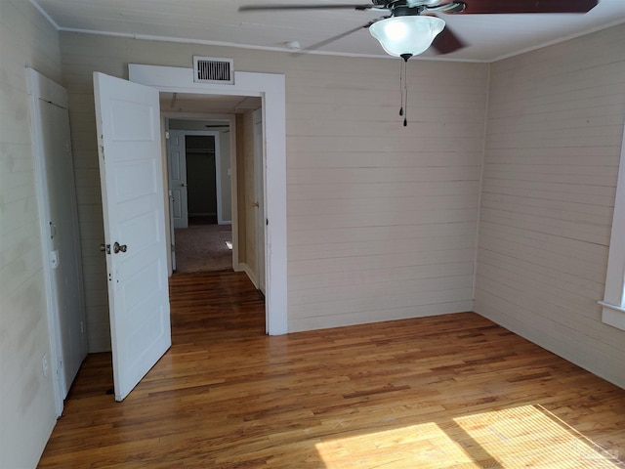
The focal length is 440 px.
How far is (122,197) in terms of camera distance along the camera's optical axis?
2660 millimetres

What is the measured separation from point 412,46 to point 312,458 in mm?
1989

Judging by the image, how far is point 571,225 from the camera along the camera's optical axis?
3223 mm

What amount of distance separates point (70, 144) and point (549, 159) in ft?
11.4

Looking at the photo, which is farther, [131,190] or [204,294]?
[204,294]

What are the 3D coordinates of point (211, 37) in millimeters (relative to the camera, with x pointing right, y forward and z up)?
(-715, 3143, 1393)

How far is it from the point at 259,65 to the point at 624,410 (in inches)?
132

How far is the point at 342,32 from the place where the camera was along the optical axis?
9.79ft

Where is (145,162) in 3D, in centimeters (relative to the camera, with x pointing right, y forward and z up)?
(-111, 295, 48)

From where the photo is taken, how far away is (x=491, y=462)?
2.22m

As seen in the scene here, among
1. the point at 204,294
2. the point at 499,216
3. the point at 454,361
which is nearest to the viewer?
the point at 454,361

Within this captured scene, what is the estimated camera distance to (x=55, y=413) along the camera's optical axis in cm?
250

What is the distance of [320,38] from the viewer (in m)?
3.12

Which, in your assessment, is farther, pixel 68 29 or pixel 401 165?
pixel 401 165

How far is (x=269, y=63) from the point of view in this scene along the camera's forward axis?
344cm

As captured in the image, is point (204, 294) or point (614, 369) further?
point (204, 294)

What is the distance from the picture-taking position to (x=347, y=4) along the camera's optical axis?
7.99ft

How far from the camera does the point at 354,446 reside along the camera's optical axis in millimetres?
2346

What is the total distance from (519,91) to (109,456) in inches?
150

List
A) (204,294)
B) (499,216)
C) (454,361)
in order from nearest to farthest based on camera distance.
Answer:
(454,361), (499,216), (204,294)

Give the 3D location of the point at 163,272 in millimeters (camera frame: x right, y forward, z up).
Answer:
(-1113, 3318, -281)

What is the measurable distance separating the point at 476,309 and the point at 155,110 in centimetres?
336

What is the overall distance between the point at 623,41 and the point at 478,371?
235 cm
